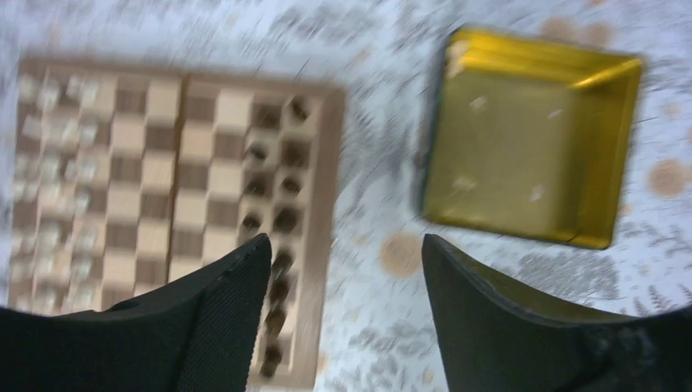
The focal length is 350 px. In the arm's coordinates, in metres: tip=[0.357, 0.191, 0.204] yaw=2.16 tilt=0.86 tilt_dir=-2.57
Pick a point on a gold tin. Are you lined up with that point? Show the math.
Gold tin: pixel (537, 97)
Where the gripper would land, going straight down: (346, 215)
Offset right in the image ≈ 0.187 m
Offset up in the image ≈ 0.114 m
Image right, in the arm's axes = (cos(yaw), sin(yaw)) = (cos(2.16), sin(2.16)) = (-0.556, 0.831)
Image up, in the arm's axes = (-sin(yaw), cos(yaw)) = (-0.831, -0.556)
Move = offset right * image right + offset up * image up = 0.187 * (-0.556, 0.831) + 0.114 * (-0.831, -0.556) = (-0.199, 0.092) m
Target = tip + move = (0.357, 0.191) + (-0.199, 0.092) = (0.158, 0.283) m
Distance to move = sqrt((-0.199)^2 + 0.092^2) = 0.219 m
Lined up (within 0.02 m)? 0.219 >= 0.02, so no
